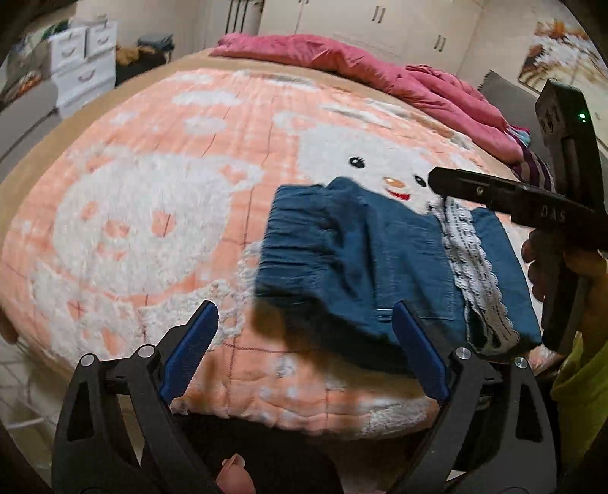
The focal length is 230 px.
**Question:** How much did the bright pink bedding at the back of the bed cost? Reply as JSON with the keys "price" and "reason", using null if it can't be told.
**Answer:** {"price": null, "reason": "The photo doesn't show what the pink bedding cost."}

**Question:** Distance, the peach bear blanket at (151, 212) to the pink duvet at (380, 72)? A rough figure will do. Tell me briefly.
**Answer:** About 1038 millimetres.

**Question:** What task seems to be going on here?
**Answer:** Someone seems to be folding or handling a piece of clothing on a bed with grippers.

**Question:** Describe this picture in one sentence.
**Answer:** A folded blue denim garment with white lace trim lies on a bed covered by a peach and white blanket with bear faces, with black gripper jaws in front and a hand holding another black device at the right.

